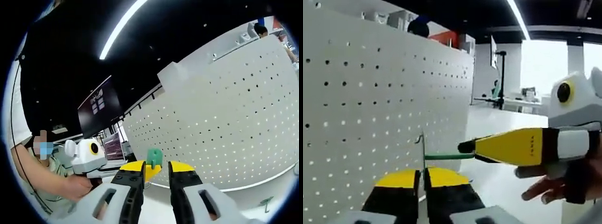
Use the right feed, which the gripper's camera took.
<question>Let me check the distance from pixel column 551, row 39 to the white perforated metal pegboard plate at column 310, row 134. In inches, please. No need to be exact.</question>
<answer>Approximately 239 inches.</answer>
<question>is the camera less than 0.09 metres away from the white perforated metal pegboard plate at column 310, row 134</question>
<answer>No.</answer>
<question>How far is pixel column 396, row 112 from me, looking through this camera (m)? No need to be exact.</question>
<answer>Approximately 0.27 metres.</answer>
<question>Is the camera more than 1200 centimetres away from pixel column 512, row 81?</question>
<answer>No.</answer>
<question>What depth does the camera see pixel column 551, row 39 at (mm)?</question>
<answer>Approximately 4593 millimetres.</answer>
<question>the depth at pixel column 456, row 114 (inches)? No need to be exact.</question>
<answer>Approximately 18 inches.</answer>
